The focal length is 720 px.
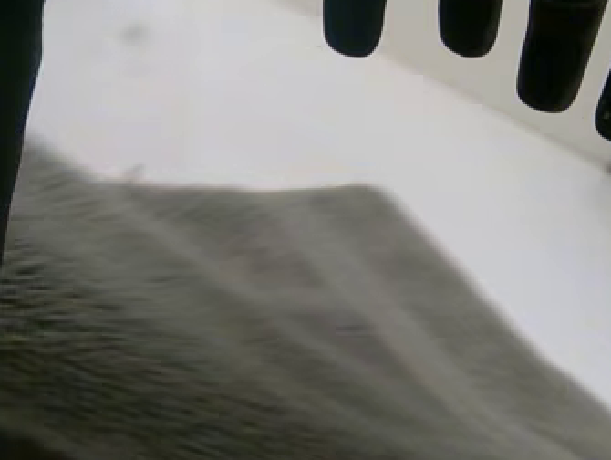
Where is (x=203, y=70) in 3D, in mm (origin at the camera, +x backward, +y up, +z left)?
(-476, 101, 65)

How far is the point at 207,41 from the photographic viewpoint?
0.516 meters

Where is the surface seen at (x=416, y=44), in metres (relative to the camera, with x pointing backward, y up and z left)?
(-0.715, 0.178, -0.108)

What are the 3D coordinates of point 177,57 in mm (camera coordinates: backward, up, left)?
(-475, 109, 81)

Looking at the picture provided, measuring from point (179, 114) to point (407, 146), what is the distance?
187 millimetres

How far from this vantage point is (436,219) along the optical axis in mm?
455

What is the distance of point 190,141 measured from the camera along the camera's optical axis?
0.402m

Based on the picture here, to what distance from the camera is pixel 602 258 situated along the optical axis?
55.2 cm

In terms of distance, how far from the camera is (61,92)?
39.1 cm

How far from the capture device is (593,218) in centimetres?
63.1

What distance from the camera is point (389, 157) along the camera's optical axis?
1.637ft

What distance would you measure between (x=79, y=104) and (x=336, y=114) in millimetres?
192

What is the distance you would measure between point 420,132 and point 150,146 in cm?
25.9

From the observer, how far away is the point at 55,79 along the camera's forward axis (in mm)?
398

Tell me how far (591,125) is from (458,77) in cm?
17.4

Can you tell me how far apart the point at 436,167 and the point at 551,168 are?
0.216 meters

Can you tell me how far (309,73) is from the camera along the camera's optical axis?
558 mm
